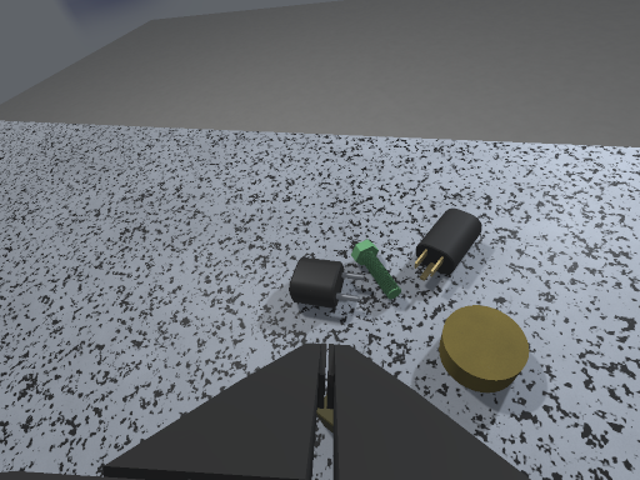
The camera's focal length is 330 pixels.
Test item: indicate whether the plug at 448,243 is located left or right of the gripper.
Relative to my fingers, the plug at 448,243 is on my right.

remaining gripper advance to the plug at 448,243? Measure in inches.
The forward distance from the fingertips along the gripper's axis to the plug at 448,243 is 5.0 inches.

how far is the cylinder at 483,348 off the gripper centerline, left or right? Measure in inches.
Lining my fingers up with the cylinder at 483,348 takes a sideways move of 3.5 inches right.

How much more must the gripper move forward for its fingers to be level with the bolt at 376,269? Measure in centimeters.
Along the tool axis, the bolt at 376,269 sits beyond the tool tip by 13.3 centimeters.

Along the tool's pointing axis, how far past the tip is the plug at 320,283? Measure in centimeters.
Along the gripper's pointing direction, the plug at 320,283 lies ahead of the fingertips by 11.7 centimeters.

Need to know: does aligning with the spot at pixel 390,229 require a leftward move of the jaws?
no

